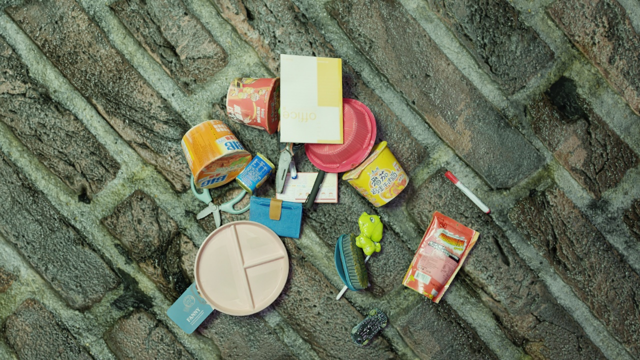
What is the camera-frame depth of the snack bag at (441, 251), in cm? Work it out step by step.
Opposite edges: (458, 222), (421, 294)
Physical span across the line of sight: about 20.2 cm
Span in the image = sqrt((458 - 421)^2 + (294 - 222)^2) = 81 px
Focal length: about 460 px
Depth = focal length * physical span / span in the image = 460 * 20.2 / 81 = 114.7 cm
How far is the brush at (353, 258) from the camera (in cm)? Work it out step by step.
Opposite edges: (343, 233), (356, 290)
Physical span across the line of sight: about 14.6 cm
Span in the image = sqrt((356 - 343)^2 + (290 - 233)^2) = 58 px
Depth = focal length * physical span / span in the image = 460 * 14.6 / 58 = 115.8 cm
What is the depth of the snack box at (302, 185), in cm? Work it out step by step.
Opposite edges: (275, 193), (337, 195)
Physical span across the line of sight: about 15.7 cm
Span in the image = sqrt((337 - 275)^2 + (195 - 193)^2) = 62 px
Depth = focal length * physical span / span in the image = 460 * 15.7 / 62 = 116.5 cm
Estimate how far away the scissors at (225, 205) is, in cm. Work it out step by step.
Opposite edges: (192, 192), (247, 192)
Physical span across the line of sight: about 14.0 cm
Span in the image = 247 - 192 = 55 px
Depth = focal length * physical span / span in the image = 460 * 14.0 / 55 = 117.1 cm
